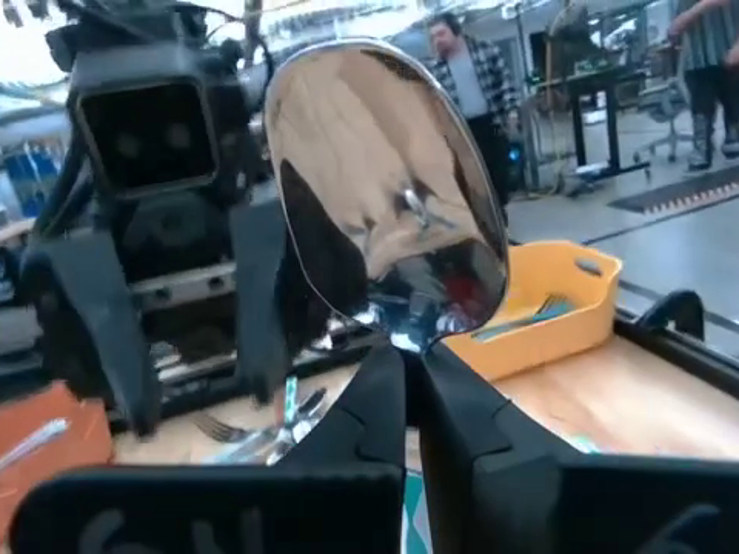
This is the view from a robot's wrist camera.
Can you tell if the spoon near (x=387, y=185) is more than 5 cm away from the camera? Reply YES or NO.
YES.
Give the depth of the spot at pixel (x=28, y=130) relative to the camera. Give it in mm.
Roughly 3884 mm from the viewpoint.
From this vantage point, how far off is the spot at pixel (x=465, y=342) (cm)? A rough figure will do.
It's roughly 46 cm from the lens.
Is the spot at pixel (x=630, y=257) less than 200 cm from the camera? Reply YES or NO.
NO.
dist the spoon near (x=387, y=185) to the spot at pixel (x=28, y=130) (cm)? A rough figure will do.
They're about 480 cm apart.
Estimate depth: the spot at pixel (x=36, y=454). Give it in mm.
Around 394 mm.
